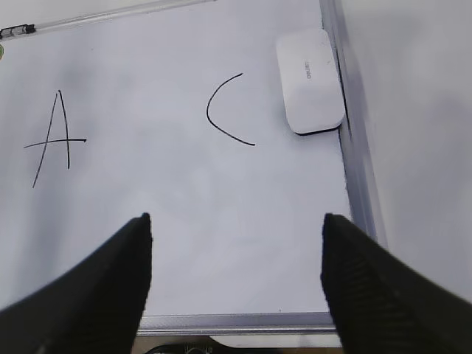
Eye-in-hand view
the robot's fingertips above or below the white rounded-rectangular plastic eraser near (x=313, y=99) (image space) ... Below.
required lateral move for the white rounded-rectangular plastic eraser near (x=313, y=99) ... Right.
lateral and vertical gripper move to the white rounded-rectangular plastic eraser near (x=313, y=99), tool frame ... 9.1 centimeters right, 2.6 centimeters down.
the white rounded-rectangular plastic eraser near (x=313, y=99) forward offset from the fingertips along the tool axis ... 28.1 centimeters.
